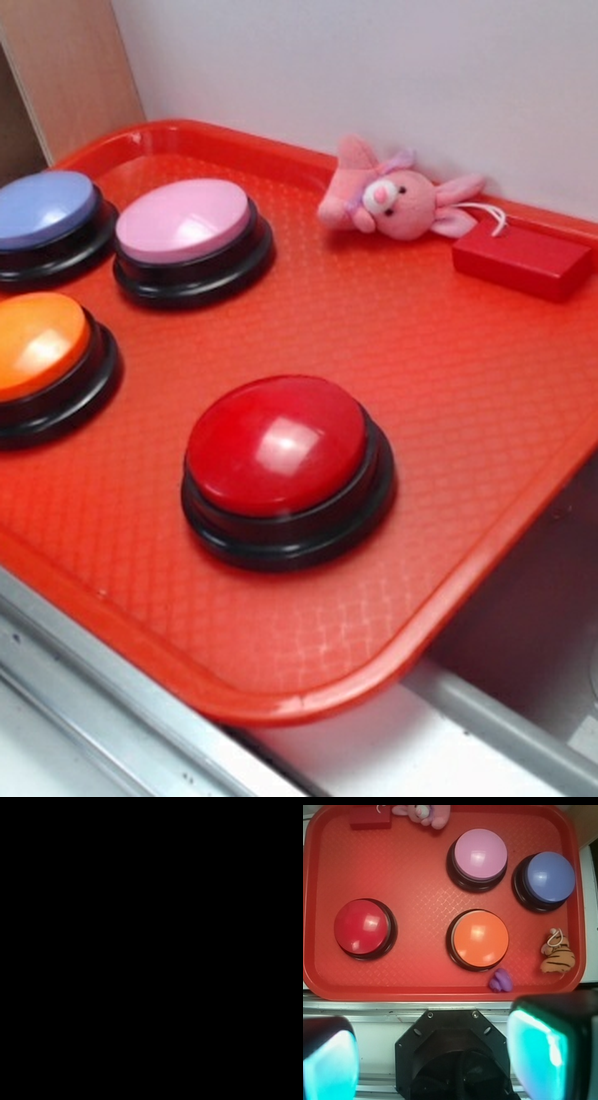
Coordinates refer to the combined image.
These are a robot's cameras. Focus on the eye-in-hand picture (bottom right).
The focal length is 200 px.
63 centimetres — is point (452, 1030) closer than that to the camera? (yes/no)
Yes
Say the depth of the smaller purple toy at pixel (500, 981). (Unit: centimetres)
Approx. 28.7 centimetres
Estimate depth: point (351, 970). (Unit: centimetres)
Approx. 28.4 centimetres
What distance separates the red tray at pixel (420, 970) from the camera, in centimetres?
Approx. 29.4 centimetres
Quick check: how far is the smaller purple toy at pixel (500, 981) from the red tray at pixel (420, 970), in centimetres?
Approx. 11.3 centimetres
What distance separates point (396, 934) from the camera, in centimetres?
Approx. 28.2 centimetres
